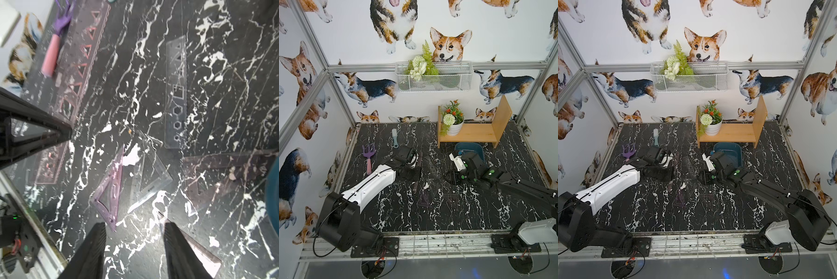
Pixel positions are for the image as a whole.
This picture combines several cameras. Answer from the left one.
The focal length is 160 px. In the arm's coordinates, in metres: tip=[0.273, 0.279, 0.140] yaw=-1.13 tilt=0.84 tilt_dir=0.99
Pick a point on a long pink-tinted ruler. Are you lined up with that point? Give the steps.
Long pink-tinted ruler: at (82, 52)
Spot straight below the gripper: (186, 204)
Error right in the image ≈ -0.218 m
Error up in the image ≈ 0.301 m
Image right, in the arm's axes = (cos(yaw), sin(yaw)) = (cos(-1.13), sin(-1.13)) = (0.427, -0.904)
Image up, in the arm's axes = (-sin(yaw), cos(yaw)) = (0.904, 0.427)
Move = error right · image right + error up · image up = -0.218 · (0.427, -0.904) + 0.301 · (0.904, 0.427) = (0.179, 0.326) m
New position = tip + move = (0.273, 0.279) + (0.179, 0.326) = (0.452, 0.605) m
Length of the move = √(0.179² + 0.326²) = 0.372 m
Lined up (within 0.02 m)? 0.372 ≥ 0.02, so no
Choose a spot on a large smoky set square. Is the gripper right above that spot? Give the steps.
Large smoky set square: at (232, 163)
Spot straight below the gripper: (186, 204)
Error right in the image ≈ 0.057 m
Error up in the image ≈ 0.047 m
Image right, in the arm's axes = (cos(yaw), sin(yaw)) = (cos(-1.13), sin(-1.13)) = (0.427, -0.904)
Image up, in the arm's axes = (-sin(yaw), cos(yaw)) = (0.904, 0.427)
Move = error right · image right + error up · image up = 0.057 · (0.427, -0.904) + 0.047 · (0.904, 0.427) = (0.067, -0.031) m
New position = tip + move = (0.273, 0.279) + (0.067, -0.031) = (0.340, 0.248) m
Length of the move = √(0.067² + (-0.031)²) = 0.074 m
Lined up (within 0.02 m)? 0.074 ≥ 0.02, so no
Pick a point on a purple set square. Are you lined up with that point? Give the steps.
Purple set square: at (116, 189)
Spot straight below the gripper: (186, 204)
Error right in the image ≈ -0.113 m
Error up in the image ≈ 0.014 m
Image right, in the arm's axes = (cos(yaw), sin(yaw)) = (cos(-1.13), sin(-1.13)) = (0.427, -0.904)
Image up, in the arm's axes = (-sin(yaw), cos(yaw)) = (0.904, 0.427)
Move = error right · image right + error up · image up = -0.113 · (0.427, -0.904) + 0.014 · (0.904, 0.427) = (-0.036, 0.108) m
New position = tip + move = (0.273, 0.279) + (-0.036, 0.108) = (0.237, 0.387) m
Length of the move = √((-0.036)² + 0.108²) = 0.114 m
Lined up (within 0.02 m)? 0.114 ≥ 0.02, so no
